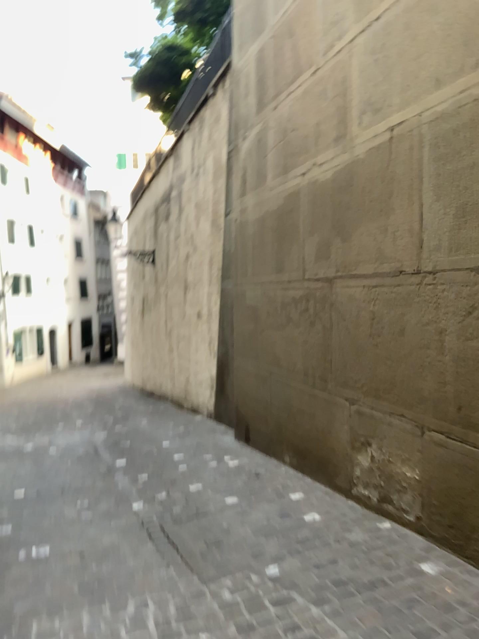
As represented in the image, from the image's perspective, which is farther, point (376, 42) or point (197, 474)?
point (197, 474)

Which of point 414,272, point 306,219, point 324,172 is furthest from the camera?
point 306,219

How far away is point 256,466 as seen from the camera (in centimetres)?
484

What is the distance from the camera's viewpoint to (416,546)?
2877mm

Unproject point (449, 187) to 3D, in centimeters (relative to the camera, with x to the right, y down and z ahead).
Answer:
(106, -63, 269)

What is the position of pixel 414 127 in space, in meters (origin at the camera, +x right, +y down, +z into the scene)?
(0.97, -1.02, 2.94)

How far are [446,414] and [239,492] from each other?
1922 mm

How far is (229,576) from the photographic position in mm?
2787

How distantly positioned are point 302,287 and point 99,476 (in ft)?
8.46

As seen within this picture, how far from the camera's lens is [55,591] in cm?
274

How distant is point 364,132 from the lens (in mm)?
3391

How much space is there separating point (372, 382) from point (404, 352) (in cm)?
42

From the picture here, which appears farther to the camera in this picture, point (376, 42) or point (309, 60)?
point (309, 60)

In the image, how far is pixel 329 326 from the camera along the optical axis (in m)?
3.97

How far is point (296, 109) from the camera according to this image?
4.33 metres

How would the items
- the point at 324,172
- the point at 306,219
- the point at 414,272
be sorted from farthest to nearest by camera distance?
the point at 306,219 > the point at 324,172 > the point at 414,272

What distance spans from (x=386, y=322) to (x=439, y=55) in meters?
1.48

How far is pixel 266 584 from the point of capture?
2670 mm

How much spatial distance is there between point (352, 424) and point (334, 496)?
0.57 m

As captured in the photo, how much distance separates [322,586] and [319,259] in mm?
2278

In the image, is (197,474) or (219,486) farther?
(197,474)

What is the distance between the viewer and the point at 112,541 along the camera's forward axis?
3.39m

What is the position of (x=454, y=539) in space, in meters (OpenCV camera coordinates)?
(1.13, 1.19, 2.80)
